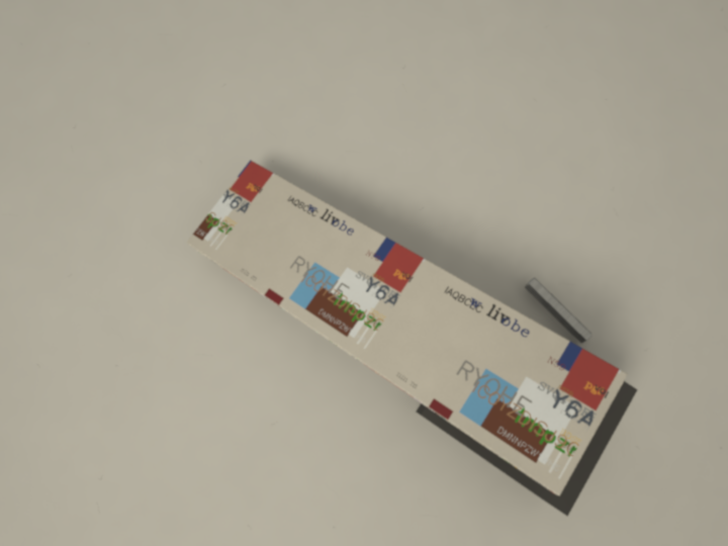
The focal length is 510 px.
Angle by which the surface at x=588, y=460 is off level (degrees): 0 deg
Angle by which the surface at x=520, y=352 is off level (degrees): 12 deg
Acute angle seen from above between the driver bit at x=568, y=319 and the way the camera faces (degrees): 39 deg
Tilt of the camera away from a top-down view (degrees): 13 deg
